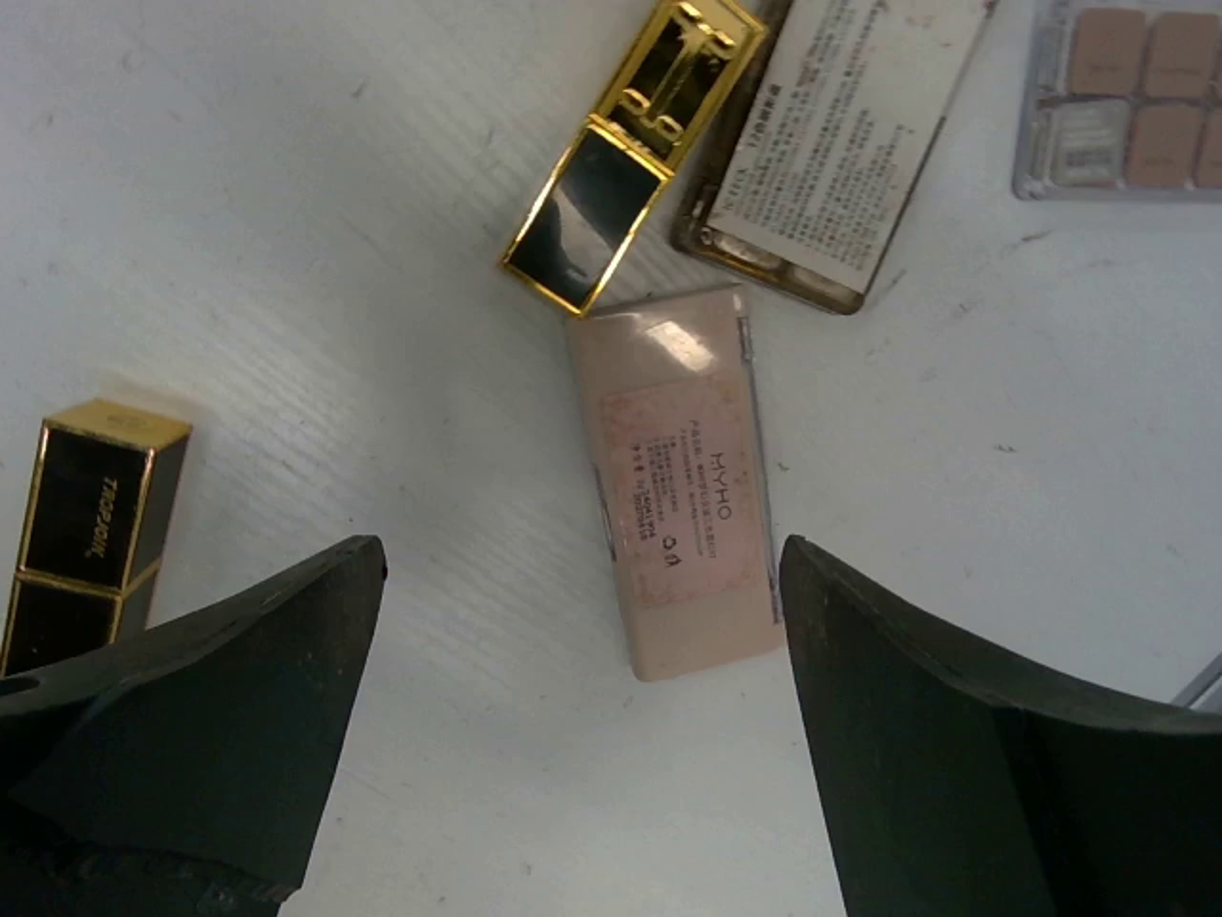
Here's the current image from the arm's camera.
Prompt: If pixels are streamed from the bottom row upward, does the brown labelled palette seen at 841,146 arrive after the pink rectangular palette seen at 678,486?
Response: yes

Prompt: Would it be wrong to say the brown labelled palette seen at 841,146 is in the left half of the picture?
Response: yes

